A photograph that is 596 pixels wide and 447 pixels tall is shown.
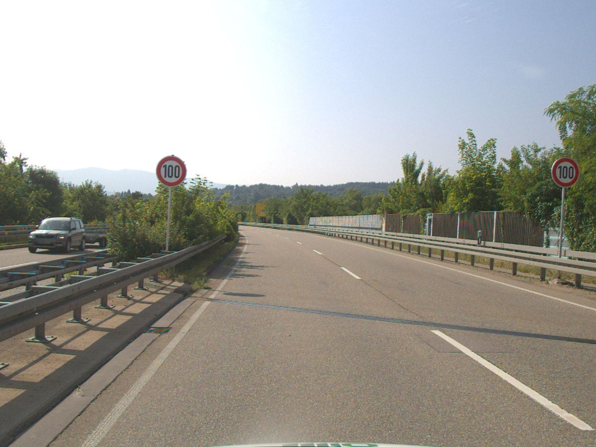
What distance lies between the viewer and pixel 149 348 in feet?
24.6

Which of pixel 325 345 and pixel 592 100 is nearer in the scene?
pixel 325 345

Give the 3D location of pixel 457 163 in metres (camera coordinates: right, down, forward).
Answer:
(8.34, -2.99, 31.50)

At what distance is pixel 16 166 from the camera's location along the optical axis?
39537 millimetres

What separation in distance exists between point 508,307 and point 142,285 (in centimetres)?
732

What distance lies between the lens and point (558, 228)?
72.4 ft

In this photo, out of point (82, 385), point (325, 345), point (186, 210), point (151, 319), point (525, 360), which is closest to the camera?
point (82, 385)

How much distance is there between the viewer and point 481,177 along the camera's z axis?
100 feet

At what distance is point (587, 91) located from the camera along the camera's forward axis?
63.6 ft

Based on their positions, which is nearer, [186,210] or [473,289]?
[473,289]

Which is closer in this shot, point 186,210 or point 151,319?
point 151,319

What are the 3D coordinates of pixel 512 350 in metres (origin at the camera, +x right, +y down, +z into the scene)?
(2.69, 1.52, 7.54)

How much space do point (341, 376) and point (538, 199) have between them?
18.9 metres

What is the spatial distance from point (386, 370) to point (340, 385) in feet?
2.51

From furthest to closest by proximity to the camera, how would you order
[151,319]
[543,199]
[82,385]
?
[543,199], [151,319], [82,385]

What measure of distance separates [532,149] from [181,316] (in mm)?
23750

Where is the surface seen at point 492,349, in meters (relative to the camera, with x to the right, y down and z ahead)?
(2.44, 1.51, 7.54)

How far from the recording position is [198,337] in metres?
8.12

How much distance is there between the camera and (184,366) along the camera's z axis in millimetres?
6440

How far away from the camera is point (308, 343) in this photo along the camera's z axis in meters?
7.83

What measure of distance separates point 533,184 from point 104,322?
19.6 meters

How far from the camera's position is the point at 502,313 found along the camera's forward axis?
10.8m

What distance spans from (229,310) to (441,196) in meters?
34.2
